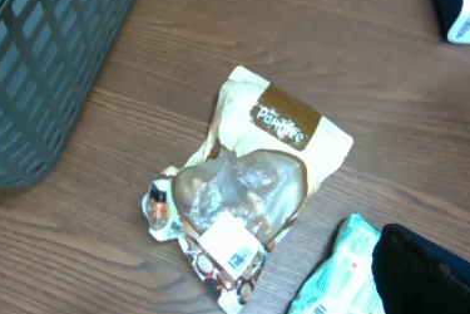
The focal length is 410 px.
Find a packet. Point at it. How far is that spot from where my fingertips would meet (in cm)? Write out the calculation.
Where the fingertips would meet: at (174, 242), depth ≈ 9.5 cm
Packet: at (222, 204), depth ≈ 38.7 cm
Forward = object depth - fingertip depth = 38.7 - 9.5 = 29.2 cm
Right of the fingertips ≈ 4.3 cm
Down from the fingertips ≈ 6.7 cm
Distance = √(forward² + right² + down²) = √(29.2² + 4.3² + 6.7²) = 30.3 cm
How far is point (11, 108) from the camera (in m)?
0.286
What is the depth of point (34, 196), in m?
0.431
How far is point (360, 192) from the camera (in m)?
0.429
